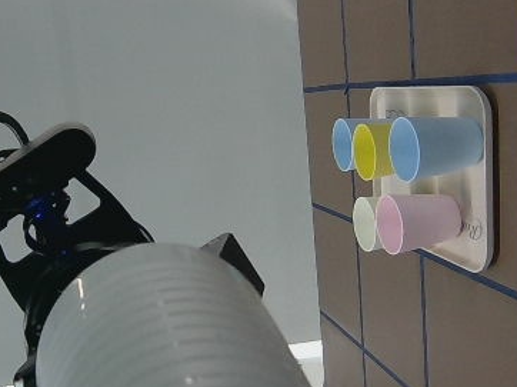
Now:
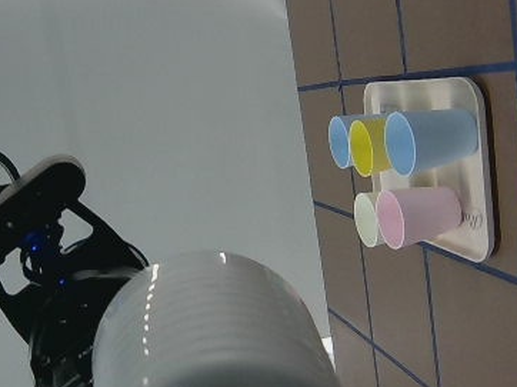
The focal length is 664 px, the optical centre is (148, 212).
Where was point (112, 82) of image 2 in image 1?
[117, 72]
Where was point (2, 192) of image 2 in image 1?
moved
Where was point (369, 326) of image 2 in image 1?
[360, 331]
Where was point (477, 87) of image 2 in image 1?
[485, 97]
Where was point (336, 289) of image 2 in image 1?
[329, 292]
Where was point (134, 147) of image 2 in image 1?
[136, 139]
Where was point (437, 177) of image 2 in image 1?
[439, 185]
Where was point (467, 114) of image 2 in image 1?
[474, 124]
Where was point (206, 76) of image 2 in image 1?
[212, 71]
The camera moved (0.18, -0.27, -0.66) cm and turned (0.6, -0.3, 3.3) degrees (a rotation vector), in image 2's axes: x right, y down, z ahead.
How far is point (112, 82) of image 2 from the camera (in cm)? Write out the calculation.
Match in image 1: (117, 72)
Lens distortion: small
Corrected for the turn = (117, 72) rotated by (-0.6, 0.3, -3.3) degrees = (113, 81)
Disparity in x = 113 - 112 = 1 px, too small to triangulate
Depth ≈ 230.7 cm
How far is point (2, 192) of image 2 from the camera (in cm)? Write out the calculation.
Match in image 1: it moved, so can't triangulate
Depth ≈ 33.5 cm
